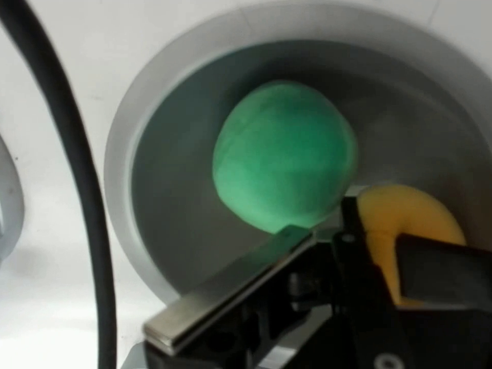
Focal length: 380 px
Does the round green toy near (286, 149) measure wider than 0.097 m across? No
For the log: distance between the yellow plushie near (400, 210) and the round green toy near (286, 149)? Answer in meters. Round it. Straight line: 0.04 m.
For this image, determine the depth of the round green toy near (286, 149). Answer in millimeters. Looks like 121 mm.
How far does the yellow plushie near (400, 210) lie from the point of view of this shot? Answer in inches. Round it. Depth: 5 in.
